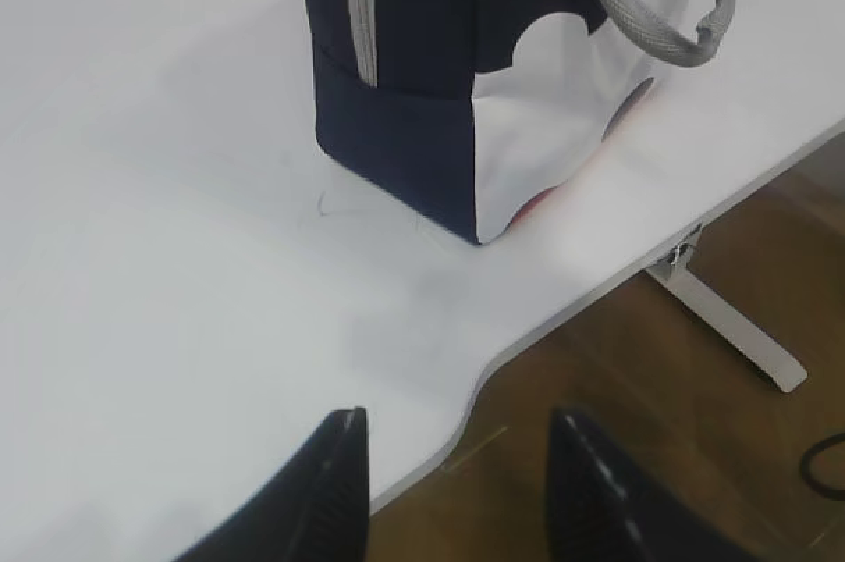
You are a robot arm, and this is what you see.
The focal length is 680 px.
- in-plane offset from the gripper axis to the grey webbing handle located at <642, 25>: Right 8.9 centimetres / up 6.7 centimetres
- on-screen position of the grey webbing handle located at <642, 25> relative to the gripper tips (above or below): Above
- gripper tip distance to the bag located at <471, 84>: 25.2 centimetres
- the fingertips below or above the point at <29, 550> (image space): Above
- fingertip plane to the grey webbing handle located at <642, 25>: 24.4 centimetres
